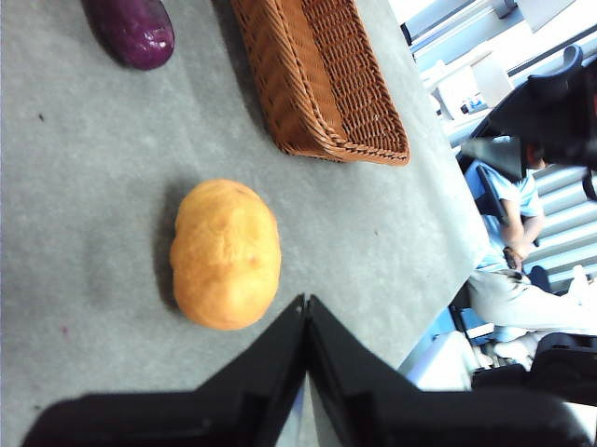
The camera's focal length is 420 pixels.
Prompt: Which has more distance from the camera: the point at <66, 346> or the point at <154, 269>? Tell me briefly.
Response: The point at <154, 269> lies farther out.

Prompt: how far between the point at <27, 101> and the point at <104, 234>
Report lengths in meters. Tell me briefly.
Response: Roughly 0.078m in a straight line.

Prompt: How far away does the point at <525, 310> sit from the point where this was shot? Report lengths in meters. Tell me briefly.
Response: I'd estimate 1.591m.

